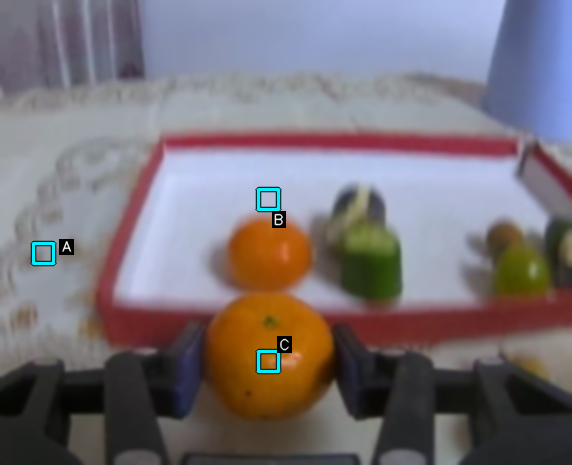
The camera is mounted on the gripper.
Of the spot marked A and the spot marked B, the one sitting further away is the spot marked B.
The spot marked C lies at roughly 12.3 cm from the camera.
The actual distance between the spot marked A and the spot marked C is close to 20.6 cm.
